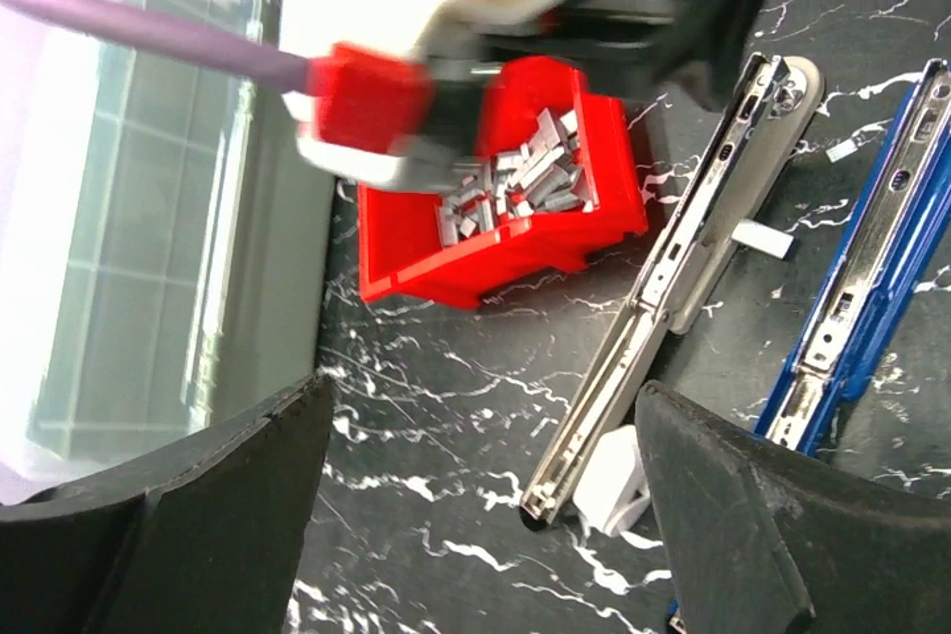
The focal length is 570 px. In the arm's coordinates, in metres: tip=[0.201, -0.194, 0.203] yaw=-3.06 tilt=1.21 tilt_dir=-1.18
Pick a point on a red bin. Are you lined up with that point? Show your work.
Red bin: pixel (464, 283)
Where the gripper would land if it went straight down: (719, 421)
Offset right in the picture ≈ -0.150 m
Offset up in the picture ≈ 0.095 m
Picture right, in the arm's axes = (cos(yaw), sin(yaw)) = (cos(-3.06), sin(-3.06)) = (-0.997, -0.082)
Picture up, in the arm's axes = (-sin(yaw), cos(yaw)) = (0.082, -0.997)
Move = offset right · picture right + offset up · picture up = -0.150 · (-0.997, -0.082) + 0.095 · (0.082, -0.997) = (0.157, -0.082) m
Target = tip + move = (0.201, -0.194) + (0.157, -0.082) = (0.358, -0.276) m
Length of the move = √(0.157² + (-0.082)²) = 0.177 m
Lined up (within 0.02 m)? 0.177 ≥ 0.02, so no
